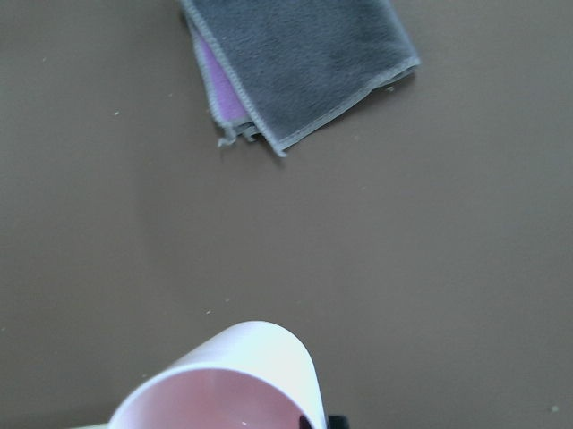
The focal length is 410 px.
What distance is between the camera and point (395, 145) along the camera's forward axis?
0.844 ft

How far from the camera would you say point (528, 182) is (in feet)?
0.798

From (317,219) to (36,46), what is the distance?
0.802 ft

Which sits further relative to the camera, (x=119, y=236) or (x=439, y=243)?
(x=119, y=236)

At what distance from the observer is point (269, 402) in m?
0.206

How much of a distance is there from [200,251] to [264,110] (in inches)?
3.99

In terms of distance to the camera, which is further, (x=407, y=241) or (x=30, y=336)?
(x=30, y=336)

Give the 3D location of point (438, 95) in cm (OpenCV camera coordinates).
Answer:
(9.3, -7.3, 25.5)

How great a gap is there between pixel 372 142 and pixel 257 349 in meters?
0.151

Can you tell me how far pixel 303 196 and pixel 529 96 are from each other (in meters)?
0.147

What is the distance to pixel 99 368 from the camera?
0.281m

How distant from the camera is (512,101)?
9.74 inches

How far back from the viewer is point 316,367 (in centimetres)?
25.7

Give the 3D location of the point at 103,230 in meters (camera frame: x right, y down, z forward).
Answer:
(-0.127, 0.012, 0.287)

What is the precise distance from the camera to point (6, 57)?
1.011 ft

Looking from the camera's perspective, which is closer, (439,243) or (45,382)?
(439,243)

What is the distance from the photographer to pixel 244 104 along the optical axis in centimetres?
26.4

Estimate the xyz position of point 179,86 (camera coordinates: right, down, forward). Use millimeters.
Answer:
(-74, -87, 284)

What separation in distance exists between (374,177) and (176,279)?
0.145 meters

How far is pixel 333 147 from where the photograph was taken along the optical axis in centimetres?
26.4

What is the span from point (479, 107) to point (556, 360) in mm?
154
